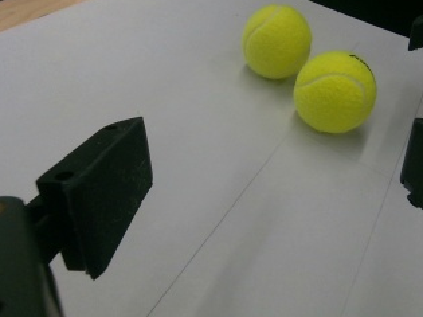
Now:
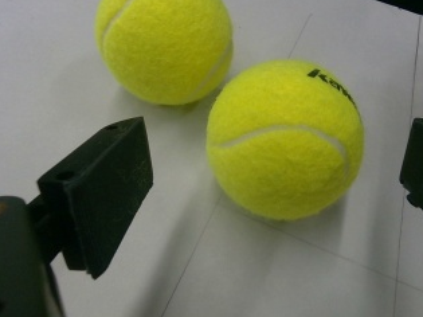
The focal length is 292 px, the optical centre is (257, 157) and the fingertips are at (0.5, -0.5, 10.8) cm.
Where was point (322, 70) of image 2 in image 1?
[357, 55]
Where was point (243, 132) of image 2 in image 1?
[316, 76]
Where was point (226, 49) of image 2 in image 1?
[307, 48]
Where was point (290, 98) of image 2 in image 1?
[340, 62]
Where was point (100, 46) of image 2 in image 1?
[244, 42]
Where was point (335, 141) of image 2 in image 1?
[358, 84]
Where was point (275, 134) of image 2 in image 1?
[331, 77]
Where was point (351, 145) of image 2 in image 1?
[367, 88]
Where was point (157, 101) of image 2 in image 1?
[267, 73]
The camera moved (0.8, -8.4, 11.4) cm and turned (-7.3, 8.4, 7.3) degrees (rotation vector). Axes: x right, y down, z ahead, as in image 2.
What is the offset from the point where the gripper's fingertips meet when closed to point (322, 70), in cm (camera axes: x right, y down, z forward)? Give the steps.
Same point in image 1: (357, 55)
Lens distortion: small
Without the rotation = (357, 55) rotated by (7.3, -8.4, -7.3) degrees = (299, 6)
Shift in y = 6 − 70 = -64 px
Pixels from centre = 6 − 157 = -151 px
Depth = (focal length × move down − pixels from centre × move ahead) / shift = (292 × (-8.4) − (-151) × 11.4) / (-64) = (-2452.8 − (-1721.4)) / (-64) = -731.4 / (-64) = 11.4 cm
Right of the camera = (x − centre x) × depth / focal length = (322 − 257) × 11.4 / 292 = 2.5 cm
Down from the camera = (y − centre y) × depth / focal length = (70 − 157) × 11.4 / 292 = -3.4 cm
From the fingertips = (right, down, depth) − fingertips = (2.5, -3.4, 11.4) − (0.5, -0.5, 10.8) = (2.0, -2.9, 0.6) cm
If I closed now, would that point be between the fingertips? no
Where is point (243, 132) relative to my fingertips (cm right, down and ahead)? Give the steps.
Same point in image 1: (316, 76)
Lens distortion: small
Without the rotation = (316, 76) rotated by (7.3, -8.4, -7.3) degrees = (261, 32)
Shift in y = 32 − 132 = -100 px
Pixels from centre = 32 − 157 = -125 px
Depth = (focal length × move down − pixels from centre × move ahead) / shift = (292 × (-8.4) − (-125) × 11.4) / (-100) = (-2452.8 − (-1425)) / (-100) = -1027.8 / (-100) = 10.3 cm
Right of the camera = (x − centre x) × depth / focal length = (243 − 257) × 10.3 / 292 = -0.5 cm
Down from the camera = (y − centre y) × depth / focal length = (132 − 157) × 10.3 / 292 = -0.9 cm
From the fingertips = (right, down, depth) − fingertips = (-0.5, -0.9, 10.3) − (0.5, -0.5, 10.8) = (-1.0, -0.4, -0.5) cm
If I closed now, would that point be between the fingertips? yes
